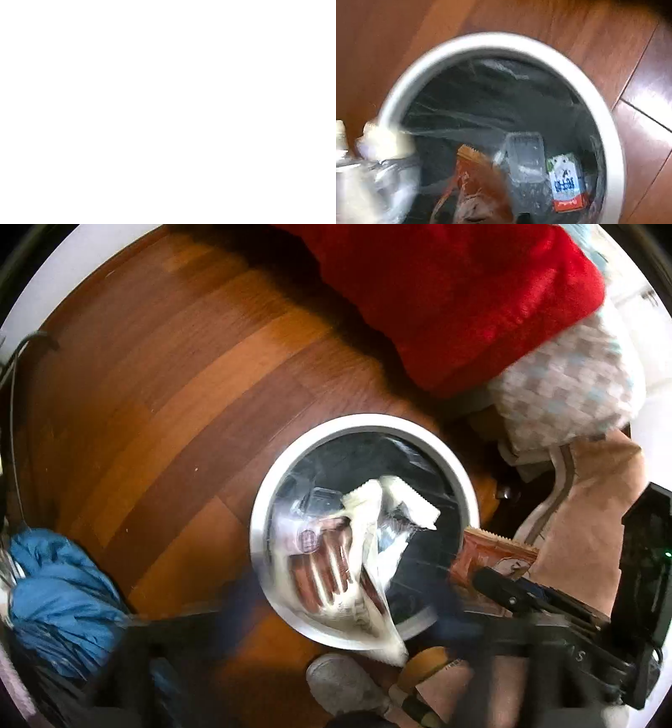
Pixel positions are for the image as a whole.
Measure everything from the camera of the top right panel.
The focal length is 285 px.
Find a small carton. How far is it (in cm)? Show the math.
Location: (564, 181)
Edge pixels: (562, 155), (572, 211)
Apparent size = sqrt((572 - 562)^2 + (211 - 155)^2) = 57 px
Real size: about 8.9 cm
Distance = focal length * real size / apparent size = 285 * 8.9 / 57 = 44.5 cm
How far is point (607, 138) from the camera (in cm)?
18.7
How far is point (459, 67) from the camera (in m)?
0.276
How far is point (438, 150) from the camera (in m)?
0.363
